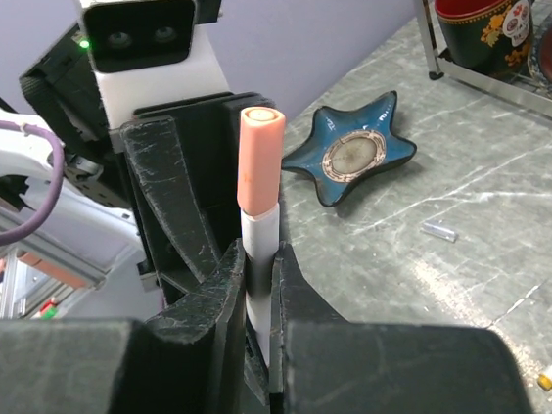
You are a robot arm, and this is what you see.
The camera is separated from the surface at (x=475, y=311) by 39 cm.
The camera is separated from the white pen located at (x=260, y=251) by 13 cm.
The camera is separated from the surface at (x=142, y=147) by 15 cm.
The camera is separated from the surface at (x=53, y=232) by 69 cm.
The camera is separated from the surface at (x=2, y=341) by 3 cm.
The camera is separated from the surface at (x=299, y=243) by 56 cm.
